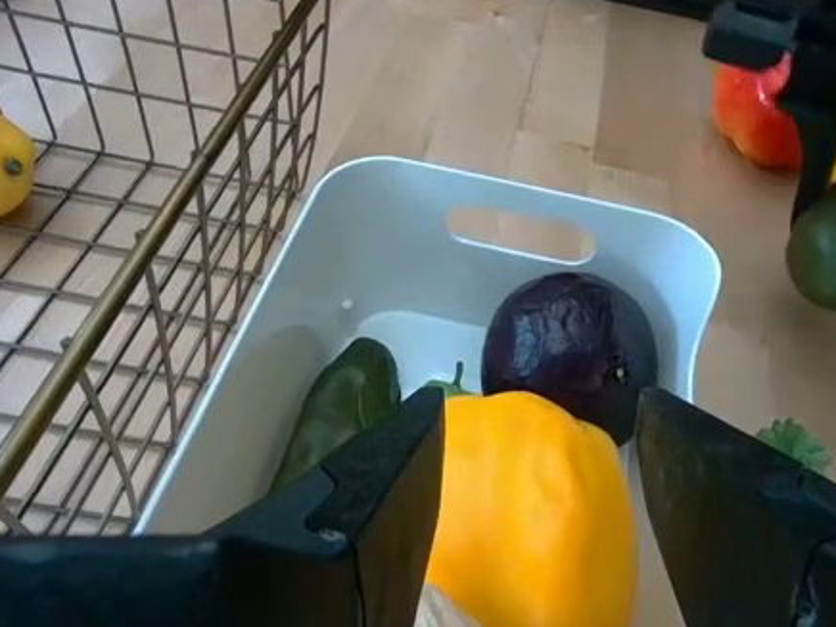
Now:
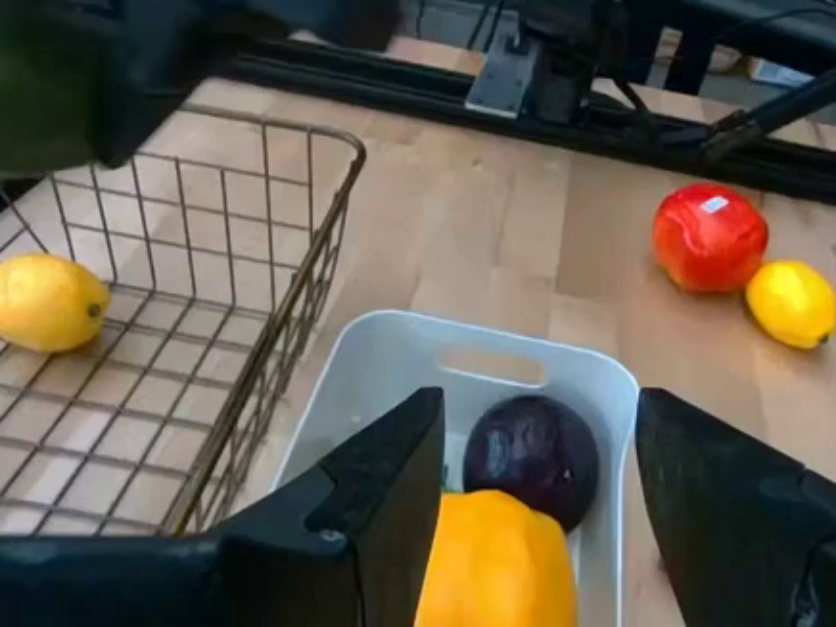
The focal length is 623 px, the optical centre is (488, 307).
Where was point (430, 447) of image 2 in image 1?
on the gripper
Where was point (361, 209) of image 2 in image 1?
[353, 58]
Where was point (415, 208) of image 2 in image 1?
[423, 62]
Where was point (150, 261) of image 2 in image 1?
[92, 113]
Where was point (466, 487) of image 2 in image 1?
[486, 389]
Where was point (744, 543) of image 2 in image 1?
on the gripper
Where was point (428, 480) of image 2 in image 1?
on the gripper
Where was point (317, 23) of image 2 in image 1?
moved
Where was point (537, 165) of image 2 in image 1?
[571, 17]
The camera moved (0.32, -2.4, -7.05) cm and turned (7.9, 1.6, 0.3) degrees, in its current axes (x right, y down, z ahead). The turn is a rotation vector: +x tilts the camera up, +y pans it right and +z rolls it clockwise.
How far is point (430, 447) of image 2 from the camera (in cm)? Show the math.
Match in image 1: it moves with the camera, so can't triangulate
Estimated depth ~ 8.8 cm
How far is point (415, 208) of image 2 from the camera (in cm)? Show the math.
Match in image 1: (423, 62)
Lens distortion: small
With the camera's turn undone = (423, 62) rotated by (-7.9, -1.6, -0.3) degrees = (407, 156)
Disparity in y = 156 - 208 = -52 px
Pixels from centre = 156 - 307 = -151 px
Depth = (focal length * move down - pixels from centre * move ahead) / disparity = (623 * (-2.4) - (-151) * (-7.05)) / (-52) = (-1495.2 - 1064.55) / (-52) = -2559.75 / (-52) = 49.2 cm
